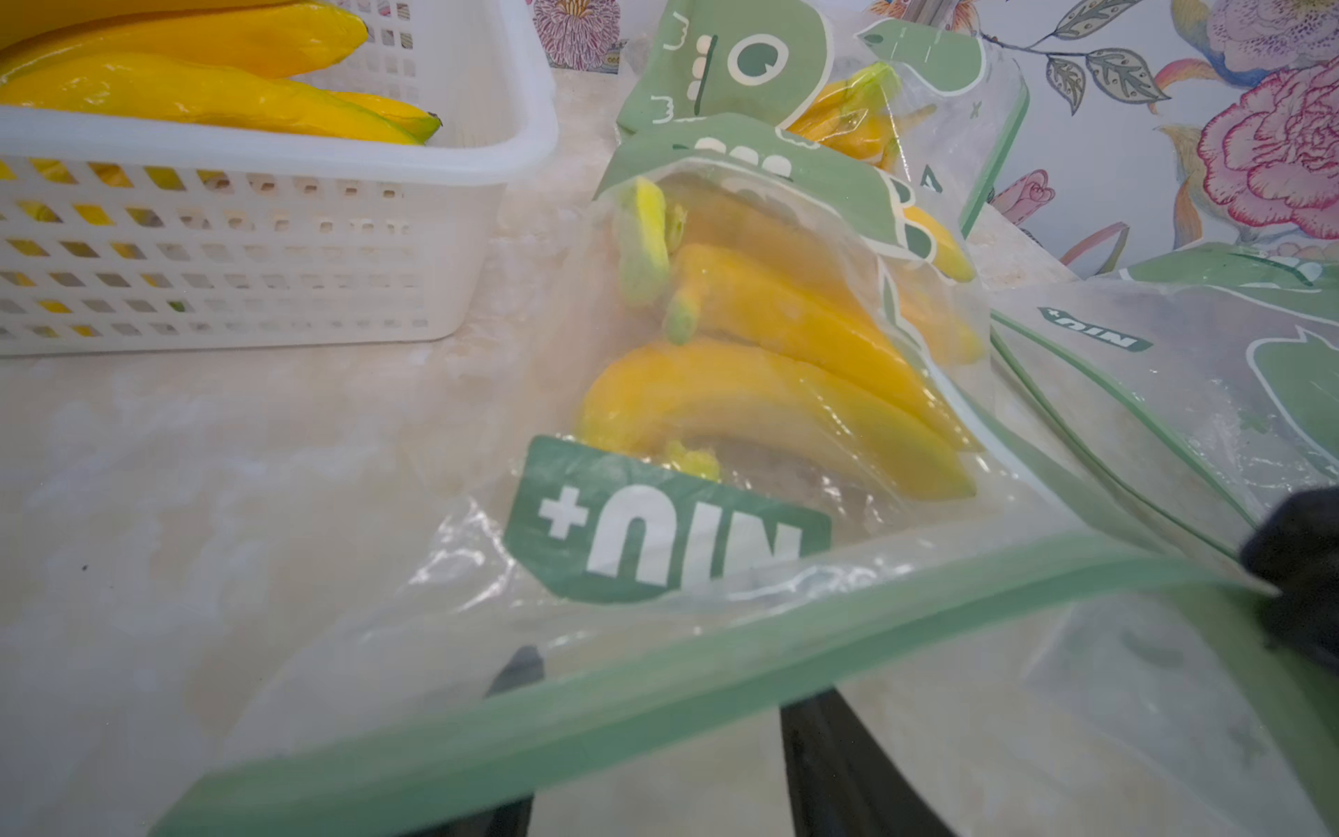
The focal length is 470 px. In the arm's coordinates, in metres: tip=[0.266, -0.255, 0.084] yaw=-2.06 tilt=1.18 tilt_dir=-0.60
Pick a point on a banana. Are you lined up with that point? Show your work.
Banana: pixel (141, 85)
Spot straight below the gripper: (600, 731)
Error right in the image ≈ -0.204 m
Error up in the image ≈ 0.180 m
Image right, in the arm's axes = (cos(yaw), sin(yaw)) = (cos(-2.06), sin(-2.06)) = (-0.470, -0.883)
Image up, in the arm's axes = (-sin(yaw), cos(yaw)) = (0.883, -0.470)
Move = error right × image right + error up × image up = -0.204 × (-0.470, -0.883) + 0.180 × (0.883, -0.470) = (0.255, 0.096) m
Target = tip + move = (0.266, -0.255) + (0.255, 0.096) = (0.521, -0.159) m
Distance to move = √(0.255² + 0.096²) = 0.272 m
Lined up (within 0.02 m)? 0.272 ≥ 0.02, so no
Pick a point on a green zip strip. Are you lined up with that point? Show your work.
Green zip strip: pixel (443, 765)
Spot straight below the gripper: (600, 731)
Error right in the image ≈ -0.036 m
Error up in the image ≈ -0.017 m
Image right, in the arm's axes = (cos(yaw), sin(yaw)) = (cos(-2.06), sin(-2.06)) = (-0.470, -0.883)
Image up, in the arm's axes = (-sin(yaw), cos(yaw)) = (0.883, -0.470)
Move = error right × image right + error up × image up = -0.036 × (-0.470, -0.883) + (-0.017) × (0.883, -0.470) = (0.002, 0.040) m
Target = tip + move = (0.266, -0.255) + (0.002, 0.040) = (0.268, -0.215) m
Distance to move = √(0.002² + 0.040²) = 0.040 m
Lined up (within 0.02 m)? 0.040 ≥ 0.02, so no
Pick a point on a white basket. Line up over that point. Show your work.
White basket: pixel (304, 239)
Spot straight below the gripper: (600, 731)
Error right in the image ≈ -0.116 m
Error up in the image ≈ 0.112 m
Image right, in the arm's axes = (cos(yaw), sin(yaw)) = (cos(-2.06), sin(-2.06)) = (-0.470, -0.883)
Image up, in the arm's axes = (-sin(yaw), cos(yaw)) = (0.883, -0.470)
Move = error right × image right + error up × image up = -0.116 × (-0.470, -0.883) + 0.112 × (0.883, -0.470) = (0.153, 0.050) m
Target = tip + move = (0.266, -0.255) + (0.153, 0.050) = (0.419, -0.205) m
Distance to move = √(0.153² + 0.050²) = 0.161 m
Already lined up (within 0.02 m)? 0.161 ≥ 0.02, so no
